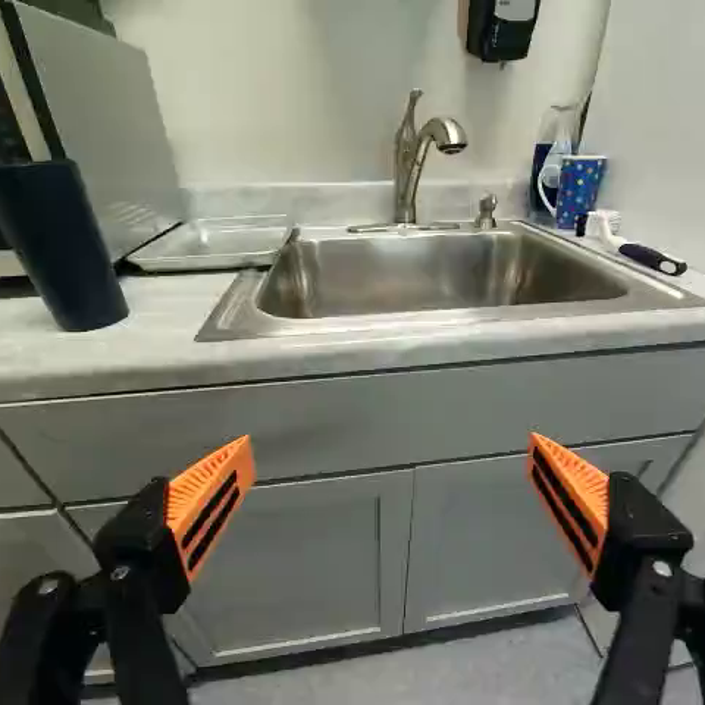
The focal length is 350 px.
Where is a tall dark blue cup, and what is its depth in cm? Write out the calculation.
Pixel: (55, 241)
Edge pixels: (20, 164), (84, 331)
Apparent size = sqrt((84 - 20)^2 + (331 - 164)^2) = 179 px
Real size: about 17.0 cm
Depth = focal length * real size / apparent size = 350 * 17.0 / 179 = 33.2 cm
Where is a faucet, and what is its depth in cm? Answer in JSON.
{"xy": [410, 168], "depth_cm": 71.0}
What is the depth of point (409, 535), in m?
0.58
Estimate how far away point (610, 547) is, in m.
0.12
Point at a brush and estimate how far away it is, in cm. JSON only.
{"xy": [636, 253], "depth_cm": 59.2}
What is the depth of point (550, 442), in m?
0.17
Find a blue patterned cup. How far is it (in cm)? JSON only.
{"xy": [577, 193], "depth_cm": 75.5}
